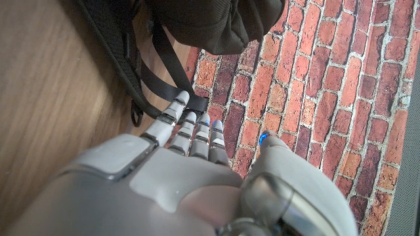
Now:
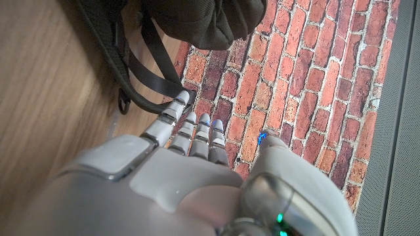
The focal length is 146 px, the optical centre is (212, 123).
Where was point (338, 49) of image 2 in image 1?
[359, 44]
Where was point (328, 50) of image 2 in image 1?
[347, 45]
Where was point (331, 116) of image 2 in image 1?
[354, 116]
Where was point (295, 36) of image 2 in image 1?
[310, 33]
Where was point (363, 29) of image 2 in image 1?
[388, 20]
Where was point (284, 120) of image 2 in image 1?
[301, 123]
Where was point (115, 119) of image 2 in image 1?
[128, 131]
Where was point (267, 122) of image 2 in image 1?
[283, 125]
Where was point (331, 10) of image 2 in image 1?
[348, 3]
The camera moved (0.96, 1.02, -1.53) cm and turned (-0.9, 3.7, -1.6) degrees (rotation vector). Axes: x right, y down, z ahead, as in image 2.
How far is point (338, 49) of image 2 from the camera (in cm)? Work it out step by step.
Match in image 1: (359, 44)
Lens distortion: small, but non-square pixels can throw off triangulation
Estimated depth ≈ 61.2 cm
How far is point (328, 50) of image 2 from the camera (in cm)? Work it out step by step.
Match in image 1: (347, 45)
Lens distortion: small, but non-square pixels can throw off triangulation
Estimated depth ≈ 60.5 cm
